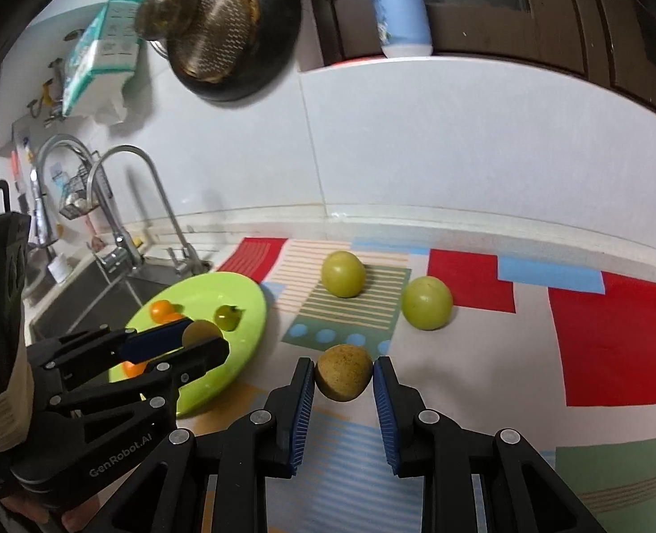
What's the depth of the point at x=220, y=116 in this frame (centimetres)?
34.9 centimetres
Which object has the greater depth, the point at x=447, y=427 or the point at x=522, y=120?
the point at x=522, y=120
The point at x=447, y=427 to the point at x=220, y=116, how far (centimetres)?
44.1 centimetres
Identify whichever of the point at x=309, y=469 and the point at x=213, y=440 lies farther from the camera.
the point at x=309, y=469
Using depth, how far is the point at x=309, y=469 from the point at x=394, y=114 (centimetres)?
34.5 centimetres
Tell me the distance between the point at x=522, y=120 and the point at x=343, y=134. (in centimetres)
20.9 centimetres
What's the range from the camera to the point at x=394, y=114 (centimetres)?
26.9 centimetres
